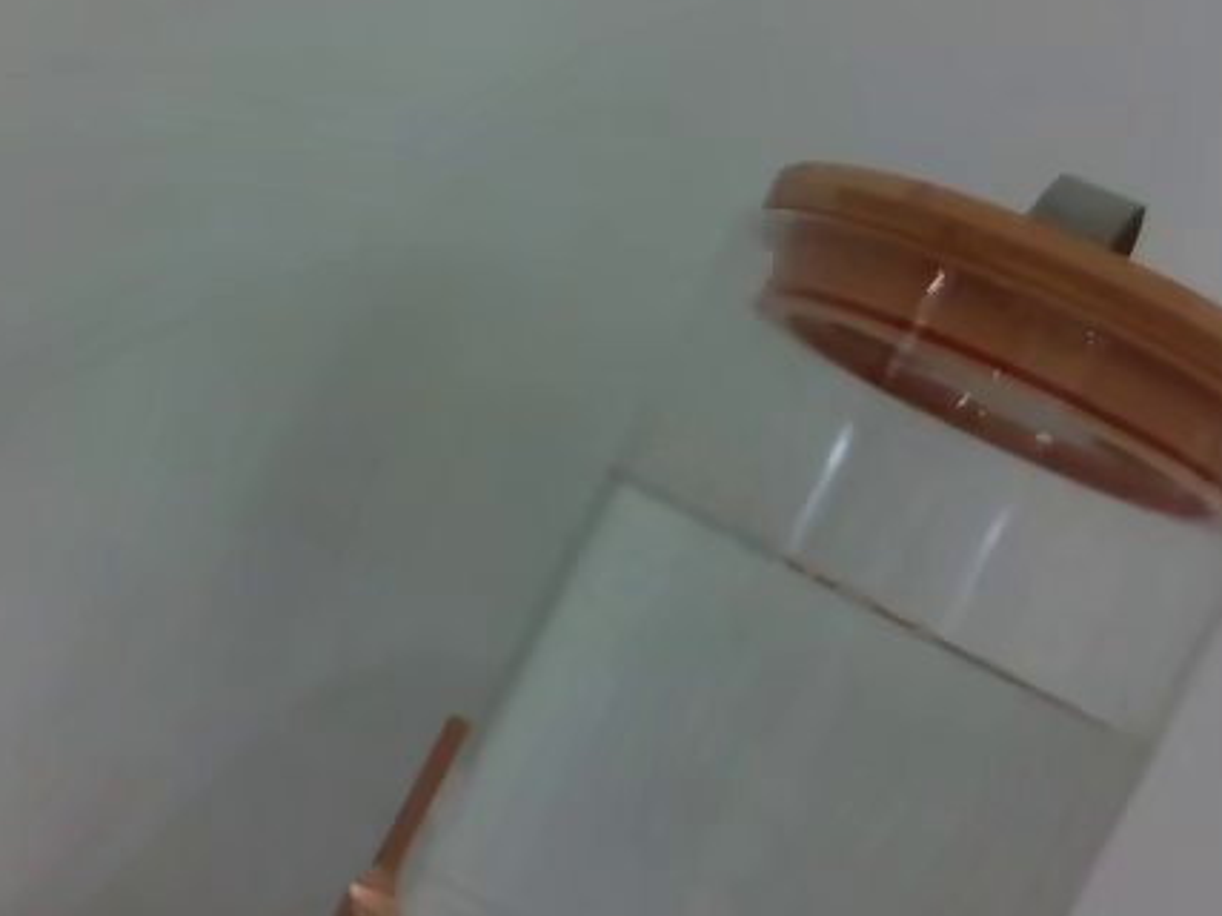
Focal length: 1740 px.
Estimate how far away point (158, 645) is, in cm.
53.2
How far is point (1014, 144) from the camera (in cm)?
56.4
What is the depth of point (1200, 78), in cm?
57.4
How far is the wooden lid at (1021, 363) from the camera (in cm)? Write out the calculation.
Actual span ~ 4.6 cm
Endpoints: (988, 438), (1079, 237)
Span in the image = sqrt((1079 - 988)**2 + (438 - 237)**2) = 221 px
Distance from the camera = focal length * actual span / span in the image = 1740 * 4.6 / 221 = 36.2 cm
